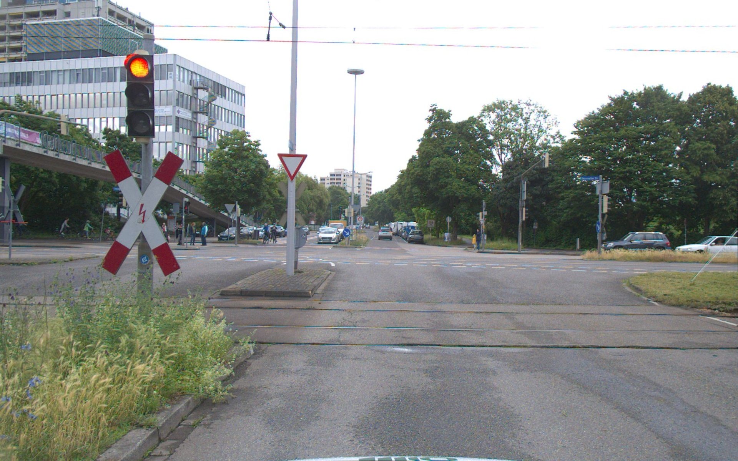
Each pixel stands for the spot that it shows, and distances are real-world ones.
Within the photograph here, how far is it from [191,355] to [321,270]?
514 inches

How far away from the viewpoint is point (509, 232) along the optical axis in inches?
2803

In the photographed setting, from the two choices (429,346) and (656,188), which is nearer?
(429,346)

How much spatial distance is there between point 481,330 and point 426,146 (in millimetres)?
58516

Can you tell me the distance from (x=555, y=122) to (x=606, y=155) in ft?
51.0

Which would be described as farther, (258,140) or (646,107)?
(646,107)

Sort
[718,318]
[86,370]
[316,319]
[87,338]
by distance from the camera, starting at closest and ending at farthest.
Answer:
[86,370] < [87,338] < [316,319] < [718,318]

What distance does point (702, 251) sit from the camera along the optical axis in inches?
1255

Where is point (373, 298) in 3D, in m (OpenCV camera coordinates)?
(-0.04, 1.49, 13.57)

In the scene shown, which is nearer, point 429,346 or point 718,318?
point 429,346

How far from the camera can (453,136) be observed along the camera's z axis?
66.9 metres

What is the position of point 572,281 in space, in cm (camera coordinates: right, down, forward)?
(559, 146, 1754)

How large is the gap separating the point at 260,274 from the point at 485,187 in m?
51.2

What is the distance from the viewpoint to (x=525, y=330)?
31.7ft

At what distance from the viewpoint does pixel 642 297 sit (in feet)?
47.3

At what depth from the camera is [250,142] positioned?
51.8 m

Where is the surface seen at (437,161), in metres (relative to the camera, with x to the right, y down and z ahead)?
(6.58, -6.57, 65.03)

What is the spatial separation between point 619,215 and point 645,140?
6.83m

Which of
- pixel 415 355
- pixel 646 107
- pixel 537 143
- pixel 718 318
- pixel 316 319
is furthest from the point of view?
pixel 537 143

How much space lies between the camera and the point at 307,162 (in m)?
17.1

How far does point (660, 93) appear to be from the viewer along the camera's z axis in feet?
179

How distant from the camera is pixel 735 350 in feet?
26.9

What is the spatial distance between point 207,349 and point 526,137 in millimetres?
61179
